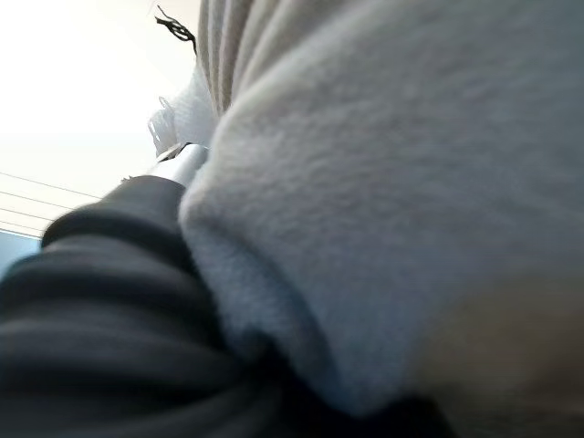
Input: What's the distance from my viewpoint to point (99,191)?
Output: 144 centimetres
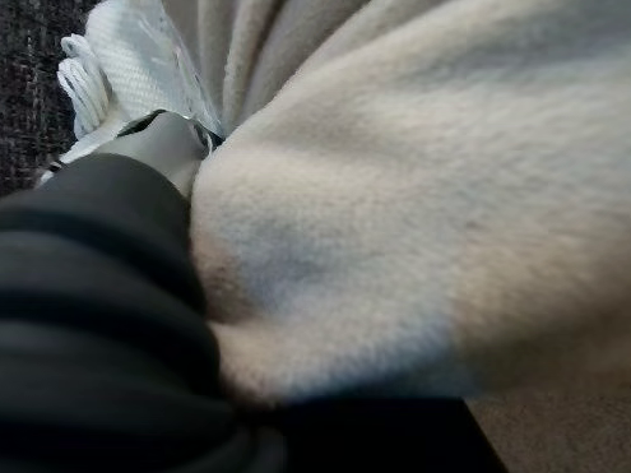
Input: What's the distance from my viewpoint to point (598,446)?
Output: 37 centimetres
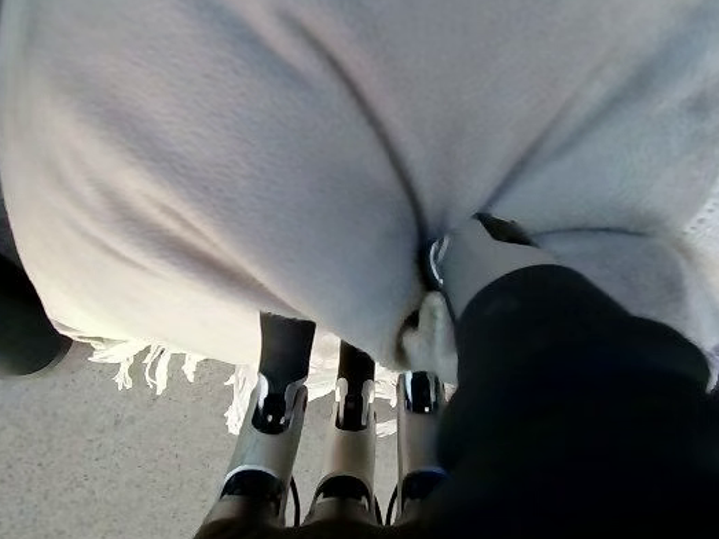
Input: What's the distance from my viewpoint to point (164,484)?
Output: 34 centimetres
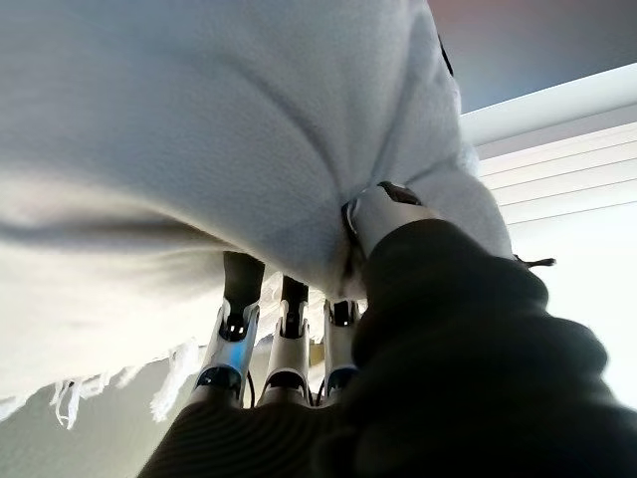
Input: What's the distance from my viewpoint to the cushion seen at (199,129)?
Output: 7 centimetres
